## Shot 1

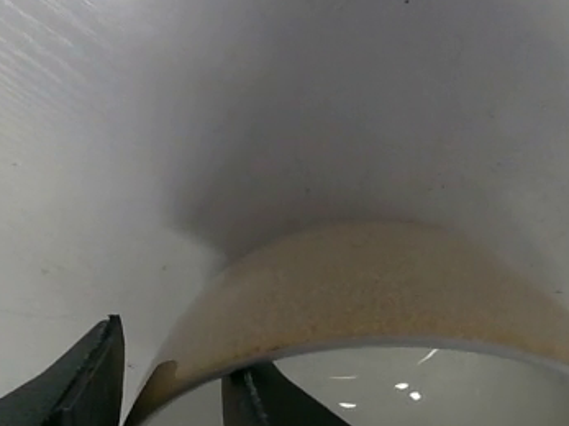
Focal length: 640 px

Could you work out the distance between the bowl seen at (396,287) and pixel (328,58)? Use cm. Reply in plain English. roughly 5.4 cm
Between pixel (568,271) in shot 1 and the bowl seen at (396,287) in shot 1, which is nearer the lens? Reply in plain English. The bowl seen at (396,287) in shot 1 sits closer.
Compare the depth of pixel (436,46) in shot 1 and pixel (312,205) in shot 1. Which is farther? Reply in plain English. My answer is pixel (312,205) in shot 1.
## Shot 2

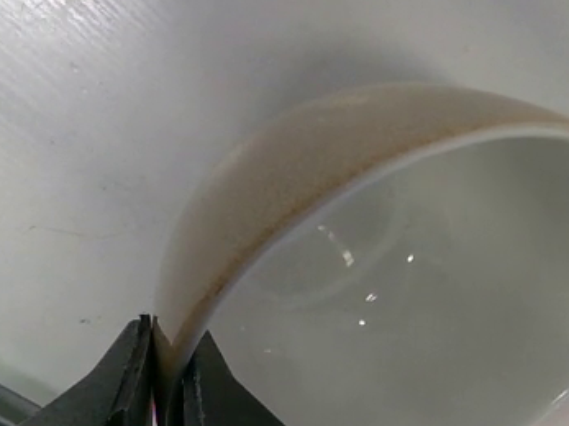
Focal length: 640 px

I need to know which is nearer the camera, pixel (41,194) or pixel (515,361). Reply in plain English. Looks like pixel (515,361).
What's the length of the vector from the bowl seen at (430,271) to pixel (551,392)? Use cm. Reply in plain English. 4.5 cm
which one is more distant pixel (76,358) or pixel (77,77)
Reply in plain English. The farther one is pixel (76,358).
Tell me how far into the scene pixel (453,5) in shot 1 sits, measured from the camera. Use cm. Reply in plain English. Somewhere near 13.9 cm.
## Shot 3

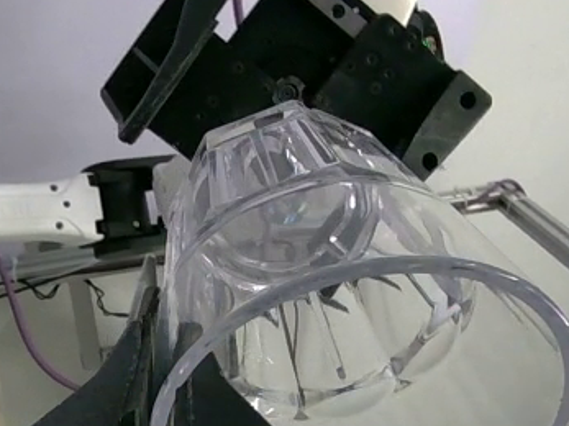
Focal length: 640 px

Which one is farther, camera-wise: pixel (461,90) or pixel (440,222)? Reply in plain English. That would be pixel (461,90).
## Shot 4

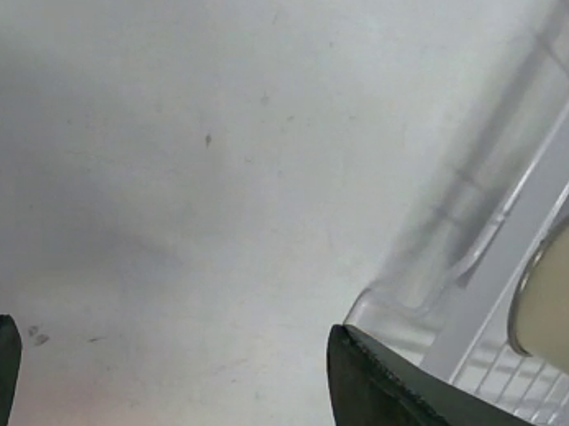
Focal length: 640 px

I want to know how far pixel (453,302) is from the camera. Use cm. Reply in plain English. 35.2 cm from the camera.
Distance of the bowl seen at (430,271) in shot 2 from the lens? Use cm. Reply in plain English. It's 19.3 cm away.
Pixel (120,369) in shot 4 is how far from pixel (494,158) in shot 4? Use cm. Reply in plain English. About 20.2 cm apart.
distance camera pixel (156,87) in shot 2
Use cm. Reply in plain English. It's about 20.9 cm away.
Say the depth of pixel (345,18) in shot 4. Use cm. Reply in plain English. Its depth is about 22.7 cm.
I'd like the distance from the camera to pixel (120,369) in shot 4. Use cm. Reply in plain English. Depth: 22.2 cm.
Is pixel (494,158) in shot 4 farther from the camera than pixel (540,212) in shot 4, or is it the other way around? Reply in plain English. I'd go with pixel (494,158) in shot 4.
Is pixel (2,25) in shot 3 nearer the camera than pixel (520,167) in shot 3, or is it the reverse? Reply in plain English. Going with pixel (2,25) in shot 3.
